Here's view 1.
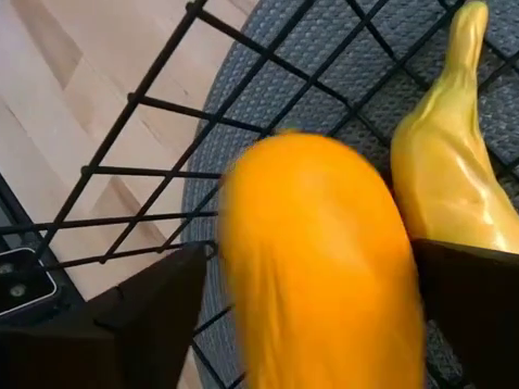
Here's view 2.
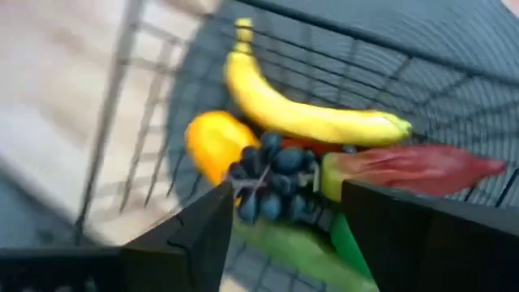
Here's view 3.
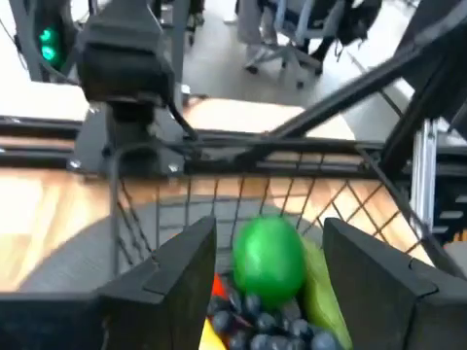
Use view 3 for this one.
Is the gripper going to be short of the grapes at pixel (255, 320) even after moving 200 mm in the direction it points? No
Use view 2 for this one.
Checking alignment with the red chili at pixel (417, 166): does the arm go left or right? Right.
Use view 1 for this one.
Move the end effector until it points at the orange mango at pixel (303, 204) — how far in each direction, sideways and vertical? Needs 4 mm to the left and 21 mm up to point at the orange mango at pixel (303, 204).
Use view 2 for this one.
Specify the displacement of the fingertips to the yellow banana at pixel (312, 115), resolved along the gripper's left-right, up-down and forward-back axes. 29 mm to the right, 3 mm up and 115 mm forward in the gripper frame.
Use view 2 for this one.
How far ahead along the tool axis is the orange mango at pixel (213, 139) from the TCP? About 107 mm, forward only.
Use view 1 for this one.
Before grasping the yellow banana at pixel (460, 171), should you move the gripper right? Yes
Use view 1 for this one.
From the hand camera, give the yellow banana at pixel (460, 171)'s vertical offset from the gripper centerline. About 26 mm up.
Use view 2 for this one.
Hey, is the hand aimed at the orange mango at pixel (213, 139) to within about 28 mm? No
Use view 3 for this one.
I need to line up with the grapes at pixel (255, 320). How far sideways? Maybe 4 mm to the left.
